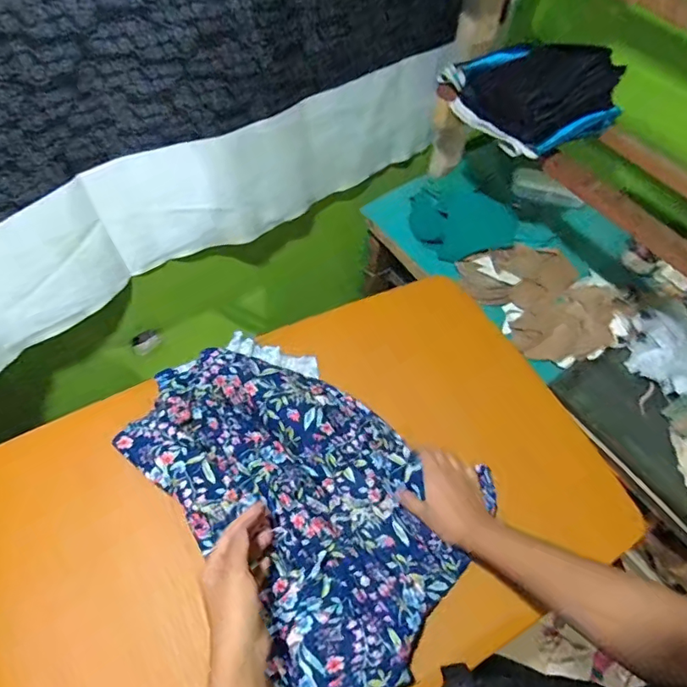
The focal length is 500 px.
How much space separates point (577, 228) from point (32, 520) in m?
1.05

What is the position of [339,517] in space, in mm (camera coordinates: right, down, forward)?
(-5, 194, 558)

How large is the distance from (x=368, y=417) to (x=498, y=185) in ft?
2.21

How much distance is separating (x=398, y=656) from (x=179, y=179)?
0.73 m

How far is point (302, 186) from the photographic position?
38.02 inches

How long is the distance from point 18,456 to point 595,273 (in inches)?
39.50

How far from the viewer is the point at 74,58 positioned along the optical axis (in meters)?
0.59

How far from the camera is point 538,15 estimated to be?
1029mm

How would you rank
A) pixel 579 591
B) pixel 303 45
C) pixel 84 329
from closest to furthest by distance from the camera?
pixel 579 591
pixel 303 45
pixel 84 329

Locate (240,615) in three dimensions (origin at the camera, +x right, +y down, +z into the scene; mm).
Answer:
(-85, 224, 412)

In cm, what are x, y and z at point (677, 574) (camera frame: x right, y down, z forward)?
(61.1, 42.4, 90.9)

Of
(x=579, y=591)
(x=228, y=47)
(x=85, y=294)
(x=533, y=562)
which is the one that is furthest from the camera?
(x=85, y=294)

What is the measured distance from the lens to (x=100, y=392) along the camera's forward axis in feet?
3.40

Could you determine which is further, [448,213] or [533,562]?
[448,213]

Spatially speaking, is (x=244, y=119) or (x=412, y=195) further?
(x=412, y=195)

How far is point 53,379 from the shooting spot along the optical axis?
981 millimetres

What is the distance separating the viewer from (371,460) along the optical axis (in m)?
0.62

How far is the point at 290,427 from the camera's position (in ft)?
2.03

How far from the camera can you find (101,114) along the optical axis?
0.66 metres

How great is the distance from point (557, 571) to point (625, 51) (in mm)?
925

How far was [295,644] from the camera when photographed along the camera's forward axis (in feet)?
1.59

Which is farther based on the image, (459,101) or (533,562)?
(459,101)

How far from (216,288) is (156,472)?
609 mm
